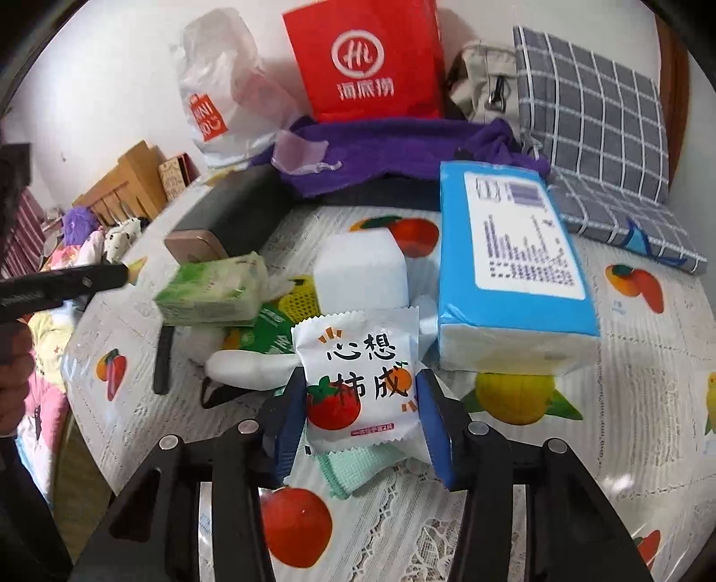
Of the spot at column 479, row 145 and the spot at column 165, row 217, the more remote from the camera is the spot at column 165, row 217.
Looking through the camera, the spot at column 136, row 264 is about 32.1 cm away.
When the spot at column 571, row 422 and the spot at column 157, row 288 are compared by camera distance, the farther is the spot at column 157, row 288.
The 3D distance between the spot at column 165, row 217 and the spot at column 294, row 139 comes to 27.5 cm.
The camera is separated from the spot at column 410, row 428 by 11.0 cm.
